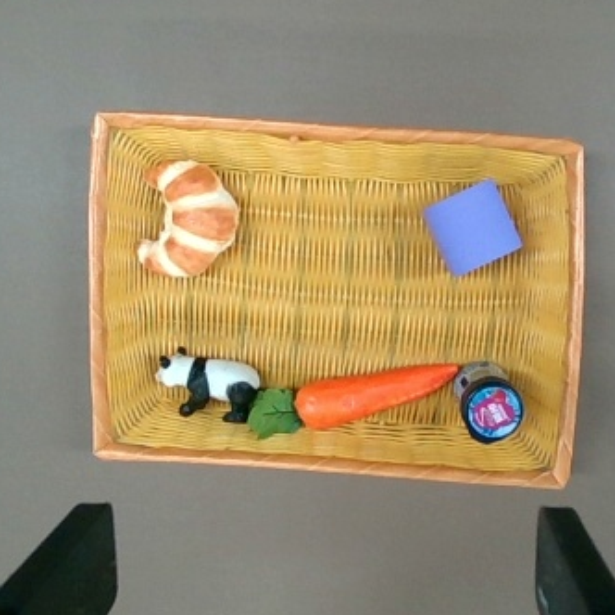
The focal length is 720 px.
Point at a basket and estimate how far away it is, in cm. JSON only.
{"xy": [334, 284], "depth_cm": 64.0}
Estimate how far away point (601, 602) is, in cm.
11.5
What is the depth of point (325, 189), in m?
0.636
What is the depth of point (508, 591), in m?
0.659
